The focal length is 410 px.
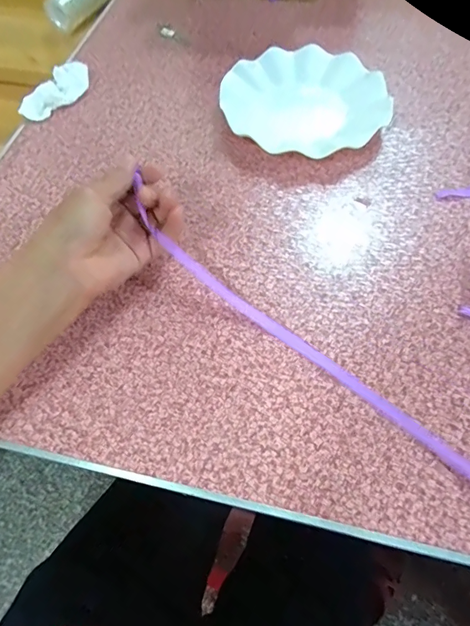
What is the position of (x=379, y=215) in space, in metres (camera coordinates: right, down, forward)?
(0.142, -0.096, 0.403)

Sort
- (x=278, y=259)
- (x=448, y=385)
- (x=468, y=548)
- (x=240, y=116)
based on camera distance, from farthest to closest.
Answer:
(x=240, y=116), (x=278, y=259), (x=448, y=385), (x=468, y=548)

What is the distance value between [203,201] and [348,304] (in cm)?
17.8

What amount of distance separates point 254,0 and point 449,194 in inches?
16.38

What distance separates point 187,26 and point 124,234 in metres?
0.395

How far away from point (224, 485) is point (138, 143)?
365 mm

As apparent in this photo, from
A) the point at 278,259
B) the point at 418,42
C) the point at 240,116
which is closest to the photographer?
the point at 278,259

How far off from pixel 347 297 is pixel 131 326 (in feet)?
0.618

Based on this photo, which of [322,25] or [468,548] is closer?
[468,548]

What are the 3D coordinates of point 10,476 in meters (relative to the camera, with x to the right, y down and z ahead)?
(-0.537, 0.390, 0.981)

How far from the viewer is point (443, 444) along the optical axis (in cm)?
29.7

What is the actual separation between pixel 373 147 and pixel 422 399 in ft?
0.929

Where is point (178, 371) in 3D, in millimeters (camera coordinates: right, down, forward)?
(-45, 47, 328)

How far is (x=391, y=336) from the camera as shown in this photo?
1.114 ft

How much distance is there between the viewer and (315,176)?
0.429 m

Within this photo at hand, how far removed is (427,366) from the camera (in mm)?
326

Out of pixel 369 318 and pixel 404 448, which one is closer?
pixel 404 448

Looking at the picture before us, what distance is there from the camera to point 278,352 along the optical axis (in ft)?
1.100

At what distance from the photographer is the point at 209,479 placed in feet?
0.944

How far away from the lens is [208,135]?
1.519ft

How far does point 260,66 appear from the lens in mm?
486

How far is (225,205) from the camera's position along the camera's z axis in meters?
0.411

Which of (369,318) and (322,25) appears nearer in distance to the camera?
(369,318)
